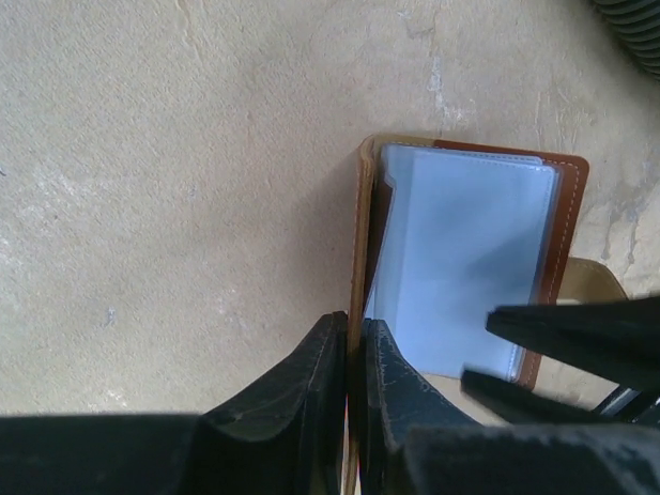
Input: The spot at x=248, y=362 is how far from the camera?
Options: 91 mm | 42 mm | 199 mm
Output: 199 mm
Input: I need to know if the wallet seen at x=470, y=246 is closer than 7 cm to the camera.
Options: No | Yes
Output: No
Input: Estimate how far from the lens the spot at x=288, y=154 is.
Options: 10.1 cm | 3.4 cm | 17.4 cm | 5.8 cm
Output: 17.4 cm
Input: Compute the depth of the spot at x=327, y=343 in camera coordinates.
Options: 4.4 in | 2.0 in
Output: 4.4 in
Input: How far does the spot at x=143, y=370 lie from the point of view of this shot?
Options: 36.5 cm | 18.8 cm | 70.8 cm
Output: 18.8 cm
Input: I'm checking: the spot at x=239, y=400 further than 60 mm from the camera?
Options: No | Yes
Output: Yes
